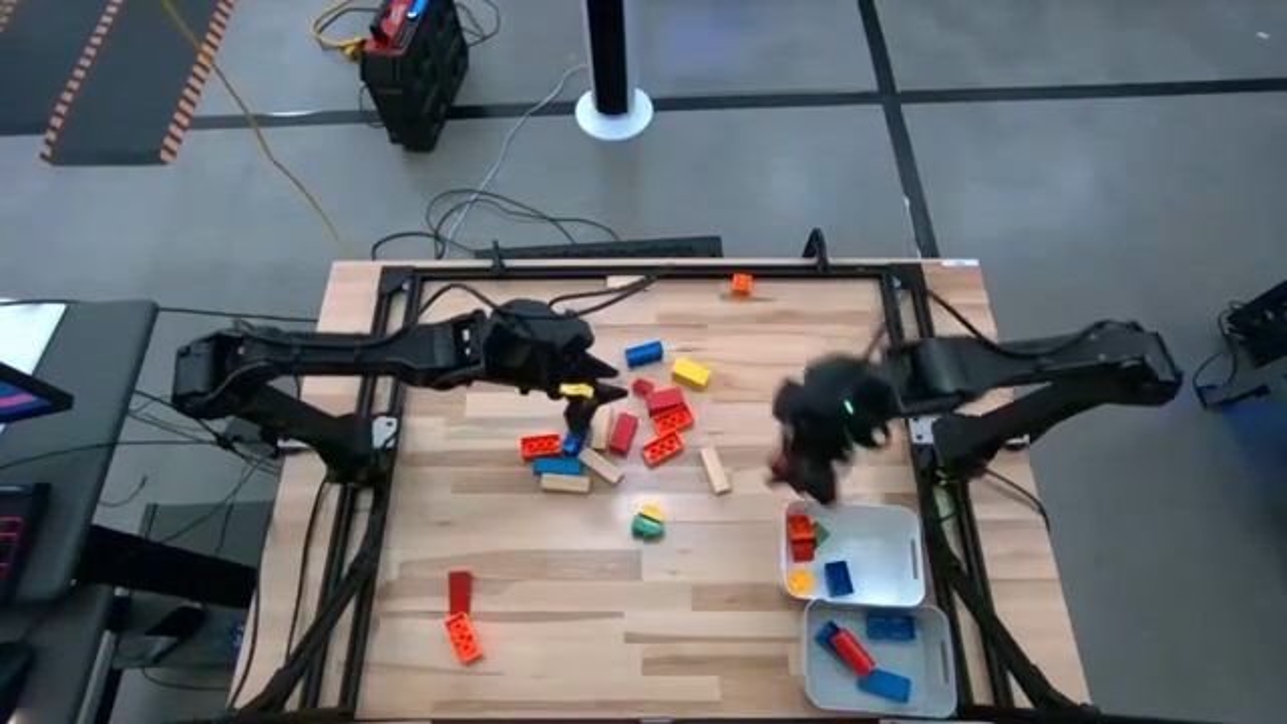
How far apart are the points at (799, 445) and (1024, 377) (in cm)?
26.4
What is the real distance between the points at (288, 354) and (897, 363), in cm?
64.1
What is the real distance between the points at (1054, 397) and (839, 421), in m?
0.296
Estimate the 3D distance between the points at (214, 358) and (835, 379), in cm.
66.2
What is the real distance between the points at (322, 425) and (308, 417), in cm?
2.8
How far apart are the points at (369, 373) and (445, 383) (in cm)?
8.4
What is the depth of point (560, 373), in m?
0.822
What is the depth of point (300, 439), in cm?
84.2
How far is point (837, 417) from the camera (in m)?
0.722
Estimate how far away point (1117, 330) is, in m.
0.661
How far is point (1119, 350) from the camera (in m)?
0.653
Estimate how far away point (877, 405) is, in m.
0.671
